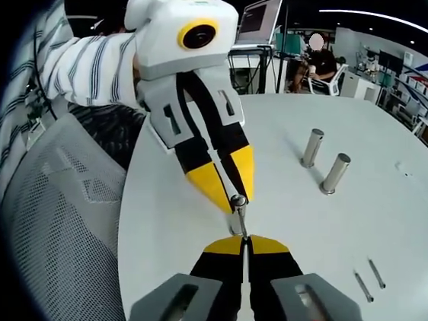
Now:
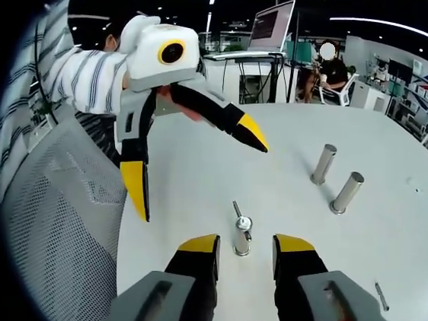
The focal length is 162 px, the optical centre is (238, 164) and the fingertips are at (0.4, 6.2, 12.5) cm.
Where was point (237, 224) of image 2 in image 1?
[232, 202]
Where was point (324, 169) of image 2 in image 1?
[312, 152]
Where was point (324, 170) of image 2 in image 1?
[312, 153]
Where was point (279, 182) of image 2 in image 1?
[270, 166]
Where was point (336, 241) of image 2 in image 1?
[327, 220]
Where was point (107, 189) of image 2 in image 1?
[108, 185]
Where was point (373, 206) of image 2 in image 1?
[362, 187]
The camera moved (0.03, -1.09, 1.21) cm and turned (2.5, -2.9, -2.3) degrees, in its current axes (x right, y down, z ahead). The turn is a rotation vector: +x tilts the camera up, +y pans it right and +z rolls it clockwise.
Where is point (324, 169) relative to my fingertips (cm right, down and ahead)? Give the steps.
Same point in image 1: (312, 152)
Lens distortion: too large to triangulate
Depth by eye ≈ 21.4 cm
Right of the camera ≈ 12.6 cm
Down from the camera ≈ 0.6 cm
From the fingertips = (right, down, depth) − fingertips = (12.6, 0.6, 21.4) − (0.4, 6.2, 12.5) = (12.2, -5.6, 8.9) cm
Is that point where the fingertips would close? no
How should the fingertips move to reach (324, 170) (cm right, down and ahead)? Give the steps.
Same point in image 1: (312, 153)
Lens distortion: too large to triangulate
Depth by eye ≈ 21.5 cm
Right of the camera ≈ 12.7 cm
Down from the camera ≈ 0.8 cm
From the fingertips = (right, down, depth) − fingertips = (12.7, 0.8, 21.5) − (0.4, 6.2, 12.5) = (12.3, -5.4, 9.0) cm
Is that point where the fingertips would close? no
